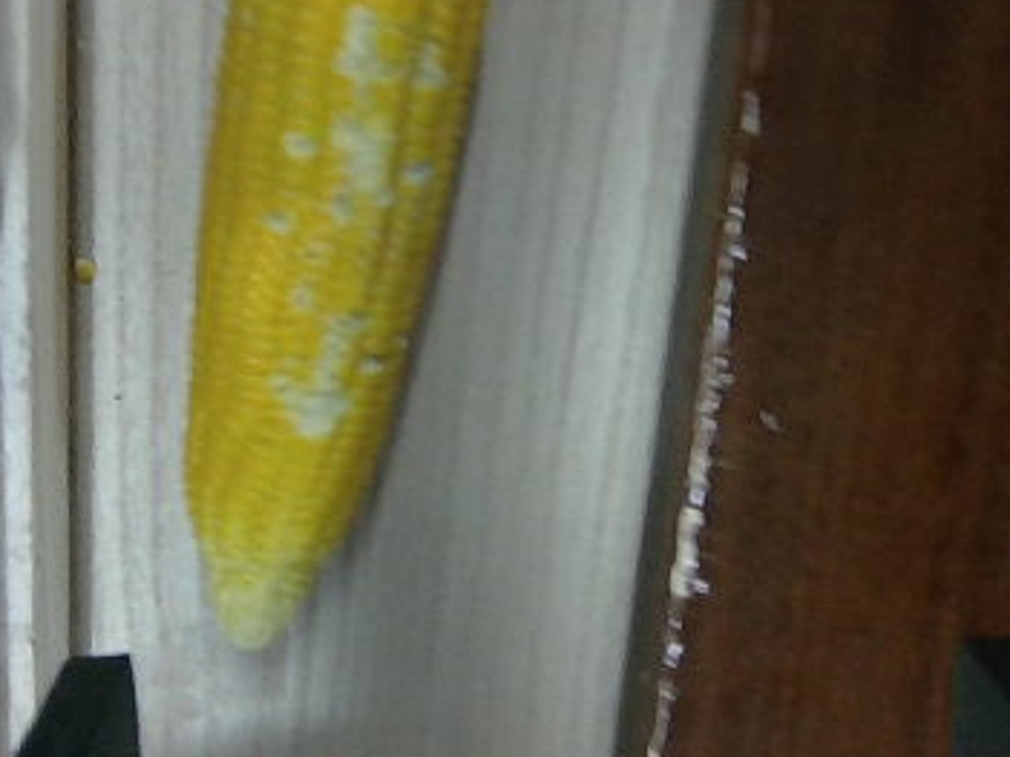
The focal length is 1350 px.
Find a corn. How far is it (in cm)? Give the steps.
Location: (349, 61)
Edge pixels: (202, 225), (433, 260)
Size in the image = sqrt((433 - 202)^2 + (260 - 225)^2) = 234 px
True size: about 4.7 cm
Depth = focal length * true size / size in the image = 1350 * 4.7 / 234 = 27.1 cm
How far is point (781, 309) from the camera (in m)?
0.24
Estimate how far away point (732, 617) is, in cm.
25.8
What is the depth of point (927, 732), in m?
0.27
